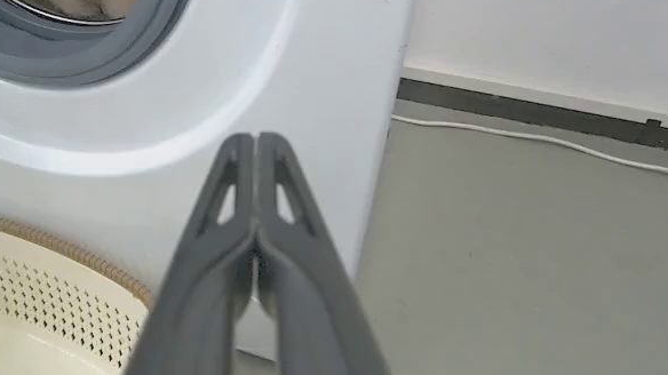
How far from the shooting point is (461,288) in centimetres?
72.9

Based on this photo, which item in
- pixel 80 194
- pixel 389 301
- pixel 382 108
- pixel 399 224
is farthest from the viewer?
pixel 399 224

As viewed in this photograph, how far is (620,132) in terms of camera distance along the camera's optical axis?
928mm

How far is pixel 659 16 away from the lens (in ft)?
2.63

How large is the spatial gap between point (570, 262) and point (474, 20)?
36.2 centimetres

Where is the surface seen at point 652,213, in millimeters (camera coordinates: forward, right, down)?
(850, 432, 31)

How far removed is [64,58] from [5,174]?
0.510 ft

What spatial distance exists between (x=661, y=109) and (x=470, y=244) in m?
0.38

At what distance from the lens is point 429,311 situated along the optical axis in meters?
0.70

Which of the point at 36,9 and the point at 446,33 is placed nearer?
the point at 36,9

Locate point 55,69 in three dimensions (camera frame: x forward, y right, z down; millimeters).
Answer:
(404, -217, -91)

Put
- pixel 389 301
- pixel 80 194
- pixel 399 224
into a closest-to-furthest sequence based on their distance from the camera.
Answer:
pixel 80 194 < pixel 389 301 < pixel 399 224

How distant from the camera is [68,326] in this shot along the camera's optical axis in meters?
0.58

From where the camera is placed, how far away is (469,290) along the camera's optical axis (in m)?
0.73

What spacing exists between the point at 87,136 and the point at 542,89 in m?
0.71

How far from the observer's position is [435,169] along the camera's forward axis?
2.867 ft

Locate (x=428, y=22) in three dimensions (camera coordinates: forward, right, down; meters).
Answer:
(0.873, 0.143, -0.256)

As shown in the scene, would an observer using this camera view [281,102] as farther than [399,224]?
No

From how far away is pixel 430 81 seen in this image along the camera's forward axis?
942 mm

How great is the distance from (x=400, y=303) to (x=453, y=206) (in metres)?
0.18

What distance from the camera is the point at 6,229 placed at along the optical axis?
0.52 metres

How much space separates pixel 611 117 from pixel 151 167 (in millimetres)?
745

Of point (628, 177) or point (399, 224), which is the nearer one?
point (399, 224)
